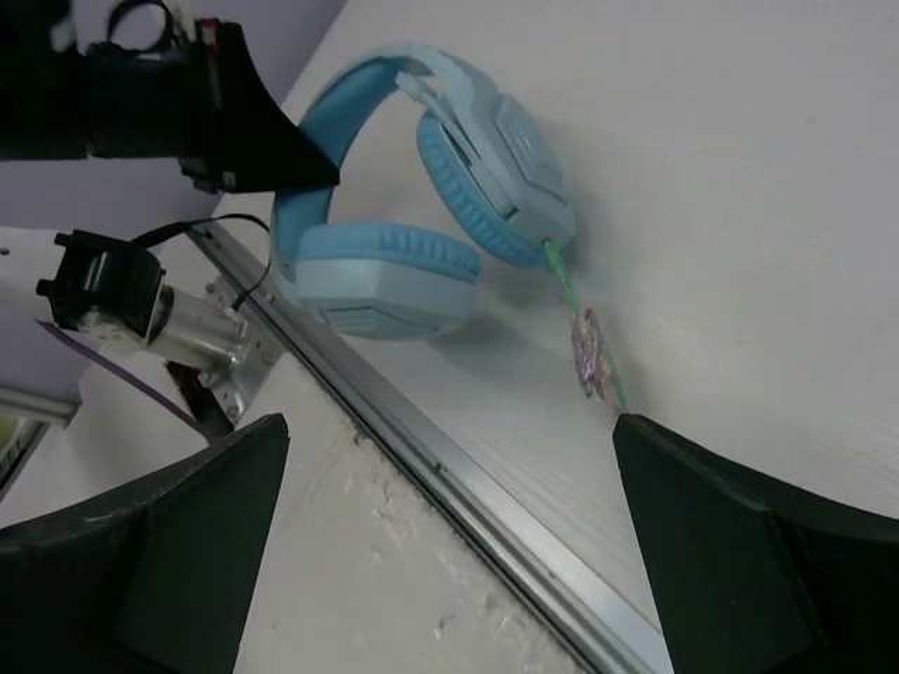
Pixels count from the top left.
Check whether the end effector's approach axis comes within 2 cm of the ear cup @ 469,207.
No.
hand lined up w/ the headphones @ 372,280 to within 5 cm?
No.
How much further along its pointing direction must the tool tip go to reach the level of the headphones @ 372,280?
11.5 cm.
Distance from the jaw tips to the ear cup @ 469,207 along the approach axis?
16.6 cm.
